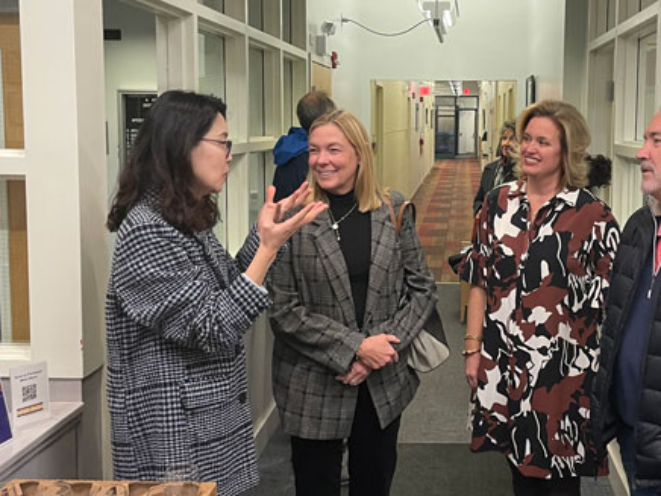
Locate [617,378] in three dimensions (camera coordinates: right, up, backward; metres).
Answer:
(0.73, -0.33, -1.95)

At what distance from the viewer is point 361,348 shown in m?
2.21

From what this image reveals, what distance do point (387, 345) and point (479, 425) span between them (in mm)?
543

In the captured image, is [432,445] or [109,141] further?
[432,445]

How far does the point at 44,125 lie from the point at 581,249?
1.59 metres

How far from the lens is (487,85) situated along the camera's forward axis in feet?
68.4

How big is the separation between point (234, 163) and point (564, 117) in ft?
7.28

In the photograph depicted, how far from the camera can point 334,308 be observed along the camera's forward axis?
89.3 inches

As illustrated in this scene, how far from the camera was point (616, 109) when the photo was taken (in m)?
4.14

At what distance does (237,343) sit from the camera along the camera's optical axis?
2026mm

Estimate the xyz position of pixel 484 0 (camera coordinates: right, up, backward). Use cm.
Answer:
(166, 267, -826)

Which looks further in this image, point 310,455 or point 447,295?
point 447,295

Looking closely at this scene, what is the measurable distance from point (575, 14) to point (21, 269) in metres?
4.00

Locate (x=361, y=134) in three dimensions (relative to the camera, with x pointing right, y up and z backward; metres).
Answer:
(0.09, 0.33, -2.28)

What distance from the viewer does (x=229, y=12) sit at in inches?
158

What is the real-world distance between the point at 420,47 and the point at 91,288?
6.79 meters

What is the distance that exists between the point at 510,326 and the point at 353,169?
0.69m

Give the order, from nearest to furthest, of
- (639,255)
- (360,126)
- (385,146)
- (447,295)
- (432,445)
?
(639,255), (360,126), (432,445), (447,295), (385,146)

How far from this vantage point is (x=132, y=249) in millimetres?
1910

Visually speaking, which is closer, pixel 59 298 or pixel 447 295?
pixel 59 298

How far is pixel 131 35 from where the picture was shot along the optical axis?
326 centimetres

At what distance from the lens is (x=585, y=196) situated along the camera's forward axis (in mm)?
2376

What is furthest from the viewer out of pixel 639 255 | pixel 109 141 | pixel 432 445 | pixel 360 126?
pixel 432 445
